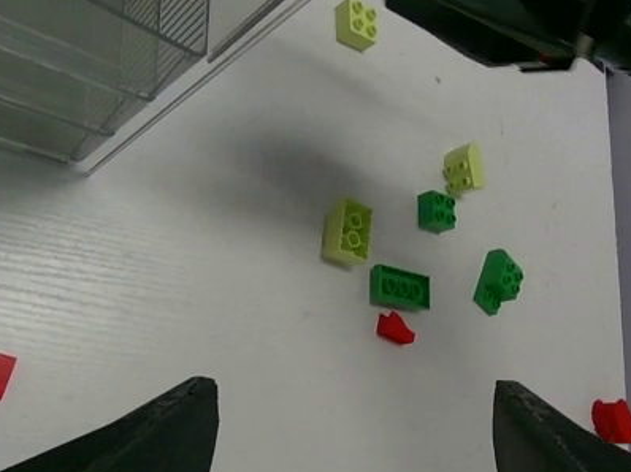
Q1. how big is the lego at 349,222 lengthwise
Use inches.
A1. 2.1 in

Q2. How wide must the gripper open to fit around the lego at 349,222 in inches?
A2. 1.5 in

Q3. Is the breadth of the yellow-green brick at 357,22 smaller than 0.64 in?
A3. no

